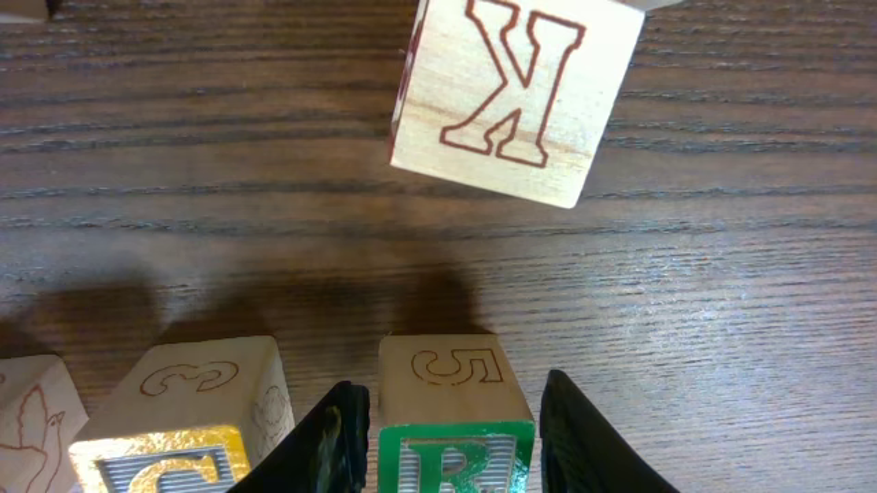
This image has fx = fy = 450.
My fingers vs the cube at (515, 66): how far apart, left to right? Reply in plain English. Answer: Estimate: 1.2 cm to the right.
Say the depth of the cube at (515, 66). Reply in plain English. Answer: Around 6.2 cm.
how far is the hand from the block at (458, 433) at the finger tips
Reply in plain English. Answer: Something like 1.6 cm.
